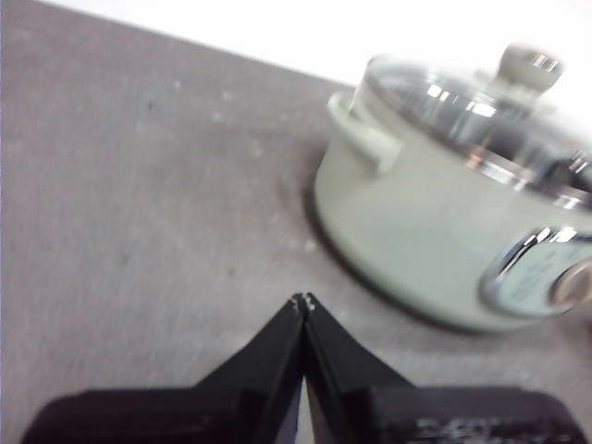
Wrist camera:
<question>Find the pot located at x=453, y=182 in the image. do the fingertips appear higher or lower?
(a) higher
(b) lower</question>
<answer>b</answer>
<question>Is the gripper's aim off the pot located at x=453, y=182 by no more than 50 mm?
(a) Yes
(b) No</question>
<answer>b</answer>
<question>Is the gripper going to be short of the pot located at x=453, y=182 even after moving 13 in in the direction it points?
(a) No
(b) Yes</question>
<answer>a</answer>
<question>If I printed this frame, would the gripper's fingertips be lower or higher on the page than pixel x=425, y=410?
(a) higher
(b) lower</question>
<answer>a</answer>
